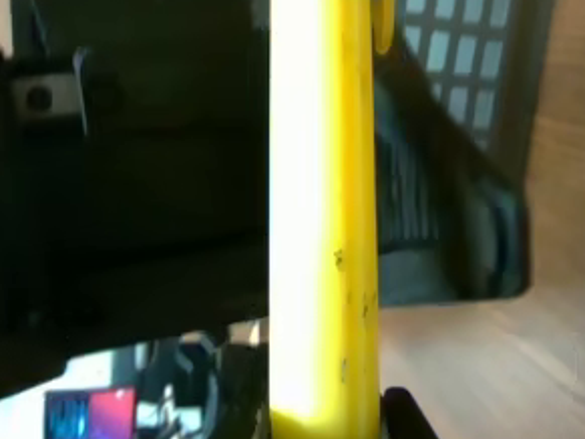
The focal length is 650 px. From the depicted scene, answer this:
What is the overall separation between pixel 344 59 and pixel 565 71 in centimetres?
42.2

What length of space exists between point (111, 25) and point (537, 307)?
1.328 feet

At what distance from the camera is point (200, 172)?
0.158 meters

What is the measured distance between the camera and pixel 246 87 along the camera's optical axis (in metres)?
0.161

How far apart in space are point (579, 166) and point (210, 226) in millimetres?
352

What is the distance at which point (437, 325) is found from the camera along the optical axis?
624mm

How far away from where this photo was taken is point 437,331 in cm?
62.4

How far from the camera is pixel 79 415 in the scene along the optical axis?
3.294m

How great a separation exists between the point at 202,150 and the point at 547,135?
37.6 cm

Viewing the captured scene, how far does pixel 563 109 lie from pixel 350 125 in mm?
419

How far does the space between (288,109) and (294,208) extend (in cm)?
1.3

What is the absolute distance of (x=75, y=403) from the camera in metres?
3.284

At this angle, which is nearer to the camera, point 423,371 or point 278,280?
point 278,280

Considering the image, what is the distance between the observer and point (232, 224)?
15.7 cm

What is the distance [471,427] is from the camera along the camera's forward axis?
0.563 m

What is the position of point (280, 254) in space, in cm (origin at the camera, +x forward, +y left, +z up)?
(8.2, 0.1, -0.4)

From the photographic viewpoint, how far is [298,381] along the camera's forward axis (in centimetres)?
7.9

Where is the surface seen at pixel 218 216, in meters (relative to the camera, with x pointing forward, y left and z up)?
(0.157, 0.017, 0.001)

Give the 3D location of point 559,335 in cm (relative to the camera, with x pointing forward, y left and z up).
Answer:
(45.1, -18.8, -8.1)
